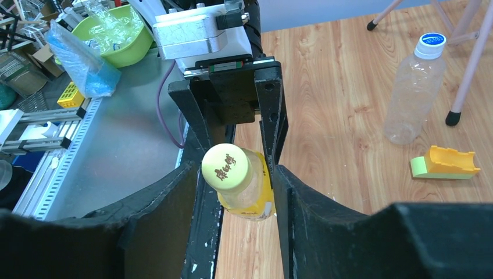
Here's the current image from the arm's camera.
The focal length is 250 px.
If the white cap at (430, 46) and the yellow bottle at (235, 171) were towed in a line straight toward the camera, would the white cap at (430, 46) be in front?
no

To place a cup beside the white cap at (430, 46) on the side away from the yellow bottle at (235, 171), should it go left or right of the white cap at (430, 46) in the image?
right

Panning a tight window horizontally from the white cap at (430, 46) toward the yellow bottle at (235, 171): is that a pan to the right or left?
left

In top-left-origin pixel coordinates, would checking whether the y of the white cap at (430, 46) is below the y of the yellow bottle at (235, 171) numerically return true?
yes

